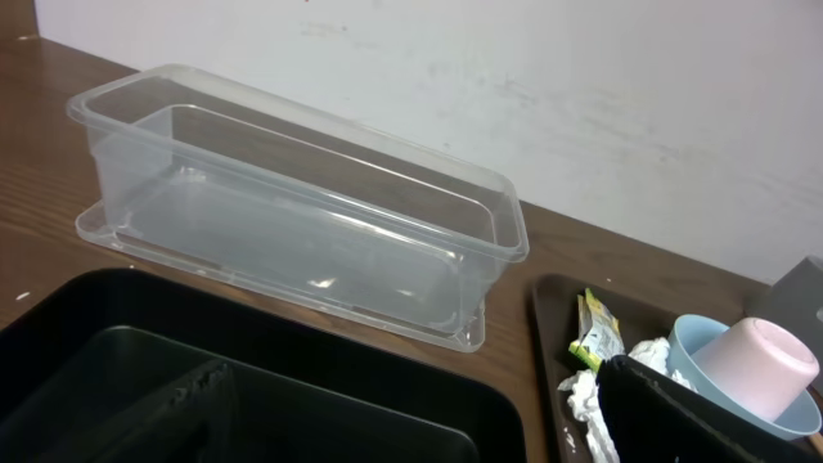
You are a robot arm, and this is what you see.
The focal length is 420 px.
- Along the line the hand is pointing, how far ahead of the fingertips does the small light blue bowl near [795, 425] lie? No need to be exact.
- 15 cm.
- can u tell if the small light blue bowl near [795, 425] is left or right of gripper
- Right.
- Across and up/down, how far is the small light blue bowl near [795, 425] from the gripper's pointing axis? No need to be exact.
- 30 cm right / 20 cm down.
